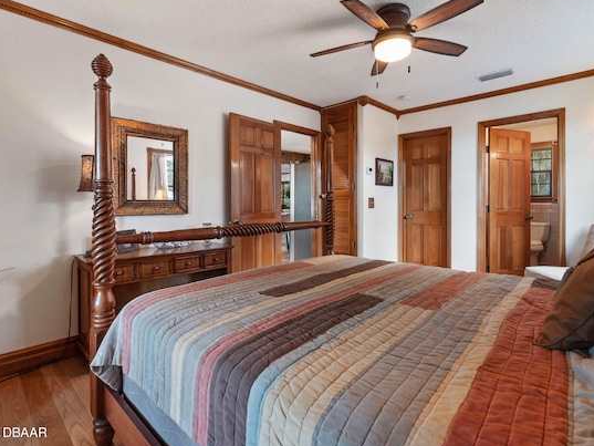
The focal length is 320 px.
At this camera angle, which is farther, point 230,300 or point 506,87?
point 506,87

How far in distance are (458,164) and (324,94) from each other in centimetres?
198

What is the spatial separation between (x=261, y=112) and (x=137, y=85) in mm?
1378

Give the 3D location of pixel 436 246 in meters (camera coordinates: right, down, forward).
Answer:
(1.97, 0.33, 4.43)

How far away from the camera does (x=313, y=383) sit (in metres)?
0.72

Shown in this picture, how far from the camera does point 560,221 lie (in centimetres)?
340

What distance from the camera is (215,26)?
250cm

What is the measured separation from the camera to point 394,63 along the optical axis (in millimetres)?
3096

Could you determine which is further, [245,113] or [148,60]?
[245,113]

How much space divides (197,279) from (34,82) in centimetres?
194

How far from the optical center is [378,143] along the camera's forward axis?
4344mm

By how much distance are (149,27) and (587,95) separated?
425 centimetres

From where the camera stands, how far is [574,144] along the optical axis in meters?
3.31

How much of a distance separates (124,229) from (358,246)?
104 inches

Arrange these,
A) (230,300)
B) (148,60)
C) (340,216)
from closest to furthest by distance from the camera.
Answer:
(230,300) < (148,60) < (340,216)

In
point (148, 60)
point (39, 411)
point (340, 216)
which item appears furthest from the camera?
point (340, 216)

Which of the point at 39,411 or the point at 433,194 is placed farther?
the point at 433,194

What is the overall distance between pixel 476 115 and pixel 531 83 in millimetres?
643

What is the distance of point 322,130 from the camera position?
15.1 feet

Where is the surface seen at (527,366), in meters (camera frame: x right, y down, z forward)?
(0.56, 0.35, 0.75)

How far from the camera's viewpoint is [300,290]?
145cm

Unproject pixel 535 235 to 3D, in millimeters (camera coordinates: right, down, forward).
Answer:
(3638, 185, 4711)

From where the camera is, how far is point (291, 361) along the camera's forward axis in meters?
0.81
